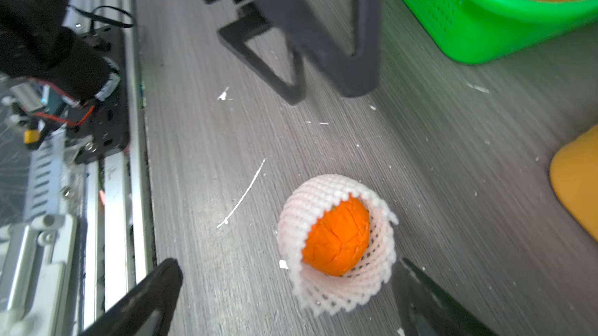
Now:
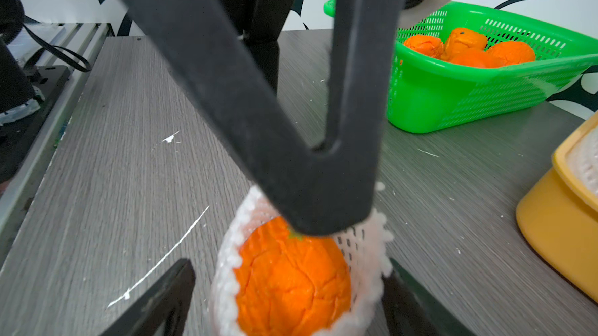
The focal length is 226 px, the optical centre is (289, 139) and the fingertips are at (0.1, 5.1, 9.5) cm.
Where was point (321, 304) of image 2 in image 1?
[346, 251]
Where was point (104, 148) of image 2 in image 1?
[177, 110]
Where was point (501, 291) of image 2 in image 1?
[503, 226]
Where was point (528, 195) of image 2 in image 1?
[572, 144]
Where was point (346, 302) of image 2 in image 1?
[363, 249]
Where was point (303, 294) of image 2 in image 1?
[334, 246]
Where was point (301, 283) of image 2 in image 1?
[333, 240]
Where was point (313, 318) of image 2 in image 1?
[340, 258]
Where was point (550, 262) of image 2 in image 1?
[566, 207]
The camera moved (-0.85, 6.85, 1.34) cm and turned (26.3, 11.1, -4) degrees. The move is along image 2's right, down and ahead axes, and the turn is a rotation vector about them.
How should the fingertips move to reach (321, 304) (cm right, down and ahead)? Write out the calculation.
Same point in image 1: (346, 251)
Lens distortion: small
Corrected for the turn = (346, 251) rotated by (-26.3, -11.1, 4) degrees = (300, 431)
Disparity in y = 431 - 304 = 127 px
Pixels from centre = 431 - 139 = 292 px
Depth = (focal length * move down - pixels from centre * move ahead) / disparity = (226 * 6.85 - 292 * 1.34) / 127 = (1548.1 - 391.28) / 127 = 1156.82 / 127 = 9.1 cm
Right of the camera: about 1.3 cm
Down from the camera: about 6.2 cm
Offset = (right, down, depth) - fingertips = (1.3, 6.2, 9.1) - (0.1, 5.1, 9.5) = (1.2, 1.1, -0.4) cm
Between the fingers? yes
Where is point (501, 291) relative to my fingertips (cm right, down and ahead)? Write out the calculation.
Same point in image 1: (503, 226)
Lens distortion: small
Corrected for the turn = (503, 226) rotated by (-26.3, -11.1, 4) degrees = (476, 369)
Disparity in y = 369 - 291 = 78 px
Pixels from centre = 369 - 139 = 230 px
Depth = (focal length * move down - pixels from centre * move ahead) / disparity = (226 * 6.85 - 230 * 1.34) / 78 = (1548.1 - 308.2) / 78 = 1239.9 / 78 = 15.9 cm
Right of the camera: about 15.0 cm
Down from the camera: about 10.0 cm
Offset = (right, down, depth) - fingertips = (15.0, 10.0, 15.9) - (0.1, 5.1, 9.5) = (14.9, 4.9, 6.4) cm
Between the fingers? no
